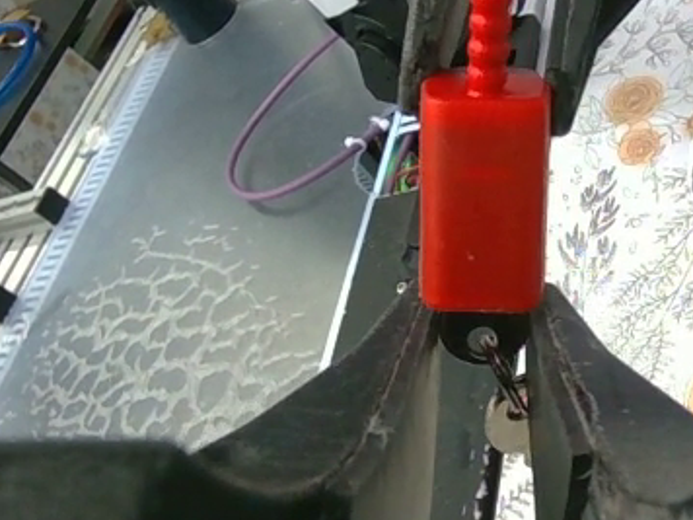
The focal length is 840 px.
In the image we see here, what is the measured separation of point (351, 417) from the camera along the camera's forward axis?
0.286ft

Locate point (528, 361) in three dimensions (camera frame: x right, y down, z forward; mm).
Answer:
(29, 16, 132)

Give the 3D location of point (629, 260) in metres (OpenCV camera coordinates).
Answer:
(0.156, 0.001, 0.447)

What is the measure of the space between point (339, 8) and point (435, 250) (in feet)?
1.236

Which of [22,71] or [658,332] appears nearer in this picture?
[658,332]

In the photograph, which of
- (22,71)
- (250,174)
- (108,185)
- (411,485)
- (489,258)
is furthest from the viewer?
(22,71)

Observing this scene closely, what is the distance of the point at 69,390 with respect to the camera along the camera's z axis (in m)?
0.682

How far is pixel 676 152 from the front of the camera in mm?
466

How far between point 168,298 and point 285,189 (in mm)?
123

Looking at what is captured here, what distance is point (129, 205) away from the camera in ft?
2.592

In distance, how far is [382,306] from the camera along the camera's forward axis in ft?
1.753

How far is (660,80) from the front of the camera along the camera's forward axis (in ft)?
1.652

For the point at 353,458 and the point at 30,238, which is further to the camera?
the point at 30,238

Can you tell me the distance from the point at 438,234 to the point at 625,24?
49.3cm

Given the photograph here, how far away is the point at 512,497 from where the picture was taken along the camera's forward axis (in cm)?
41.5

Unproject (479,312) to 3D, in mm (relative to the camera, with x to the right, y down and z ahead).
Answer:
(20, 8, 122)

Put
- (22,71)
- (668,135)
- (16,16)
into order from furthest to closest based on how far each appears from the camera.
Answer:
(16,16), (22,71), (668,135)

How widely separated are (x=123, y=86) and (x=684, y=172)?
66.8 cm

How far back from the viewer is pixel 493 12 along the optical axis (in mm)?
106

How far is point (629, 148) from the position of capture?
0.489 m

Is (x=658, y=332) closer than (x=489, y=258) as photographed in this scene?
No

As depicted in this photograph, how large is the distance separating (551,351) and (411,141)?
522 millimetres
